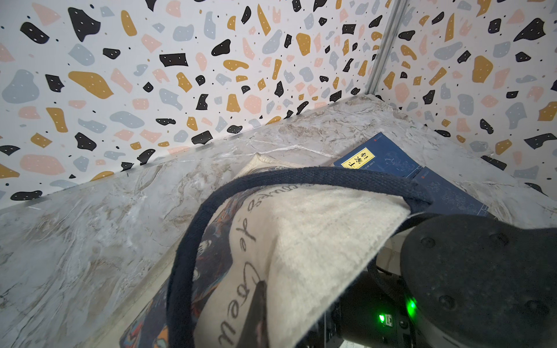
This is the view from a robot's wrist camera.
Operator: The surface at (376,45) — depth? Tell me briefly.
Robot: The surface at (376,45) lies at roughly 68.0 centimetres from the camera.
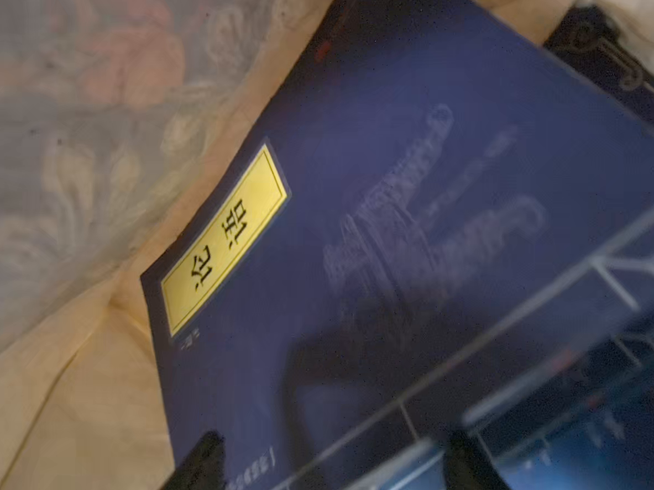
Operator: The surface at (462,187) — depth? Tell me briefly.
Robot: The surface at (462,187) lies at roughly 9.4 centimetres from the camera.
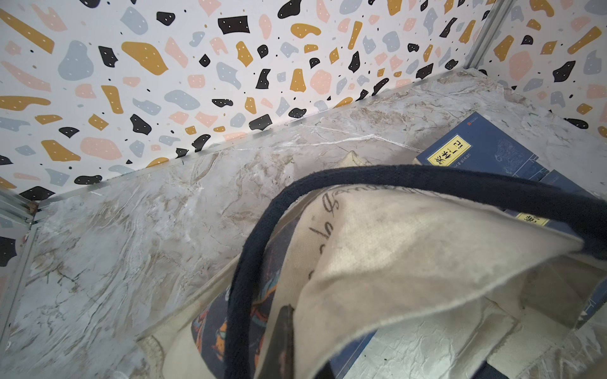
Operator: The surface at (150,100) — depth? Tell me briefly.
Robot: The surface at (150,100) lies at roughly 39.8 centimetres from the camera.
